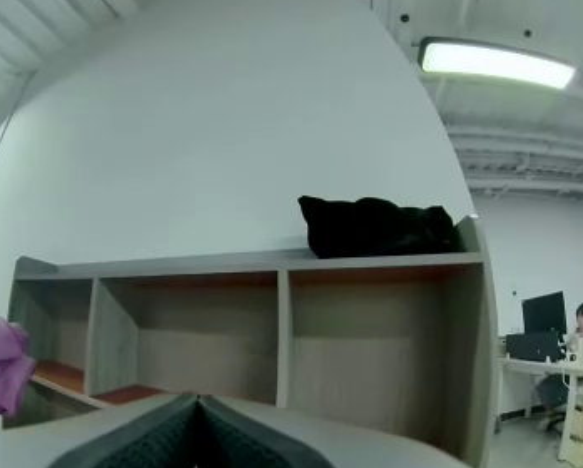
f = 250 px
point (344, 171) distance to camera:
50.8 centimetres
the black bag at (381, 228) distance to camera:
37.1 centimetres
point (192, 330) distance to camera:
41.6 centimetres
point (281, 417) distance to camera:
8.0 centimetres
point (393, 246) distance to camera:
35.2 centimetres
